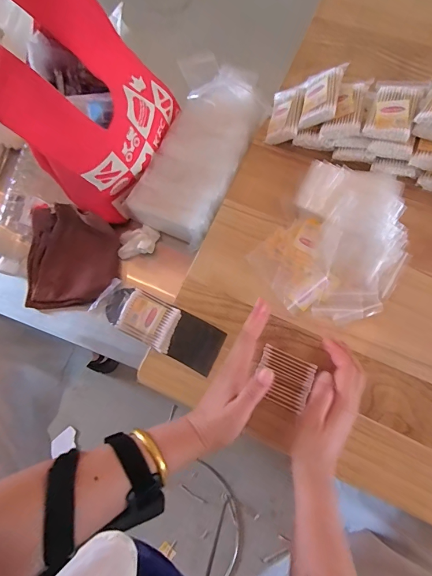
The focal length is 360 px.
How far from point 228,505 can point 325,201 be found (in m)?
0.76

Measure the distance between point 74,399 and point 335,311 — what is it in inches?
30.37

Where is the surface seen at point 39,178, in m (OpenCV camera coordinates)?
(-0.271, -0.171, 0.575)

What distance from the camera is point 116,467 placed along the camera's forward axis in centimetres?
33.9

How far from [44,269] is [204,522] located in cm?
70.0

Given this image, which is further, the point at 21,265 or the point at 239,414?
the point at 21,265

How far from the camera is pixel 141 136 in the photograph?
19.14 inches

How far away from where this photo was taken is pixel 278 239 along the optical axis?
0.49 metres

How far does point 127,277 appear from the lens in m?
0.57

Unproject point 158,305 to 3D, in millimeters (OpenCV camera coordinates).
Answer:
(-76, 24, 490)

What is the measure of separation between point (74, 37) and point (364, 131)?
365 mm

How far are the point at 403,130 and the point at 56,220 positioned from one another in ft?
1.67

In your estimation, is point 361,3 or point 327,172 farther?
point 361,3

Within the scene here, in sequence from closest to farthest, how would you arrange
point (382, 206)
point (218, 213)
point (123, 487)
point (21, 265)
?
point (123, 487) < point (382, 206) < point (218, 213) < point (21, 265)

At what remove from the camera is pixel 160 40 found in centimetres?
72.9

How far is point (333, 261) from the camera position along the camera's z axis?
1.546 ft

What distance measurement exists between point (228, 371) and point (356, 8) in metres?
0.57

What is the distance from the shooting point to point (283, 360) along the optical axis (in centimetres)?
45.9

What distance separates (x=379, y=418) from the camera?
0.43m

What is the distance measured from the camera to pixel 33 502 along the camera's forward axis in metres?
0.29

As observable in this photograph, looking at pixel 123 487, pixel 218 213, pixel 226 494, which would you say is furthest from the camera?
pixel 226 494

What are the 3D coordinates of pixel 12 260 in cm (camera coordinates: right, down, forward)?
(-30.4, -4.2, 56.1)
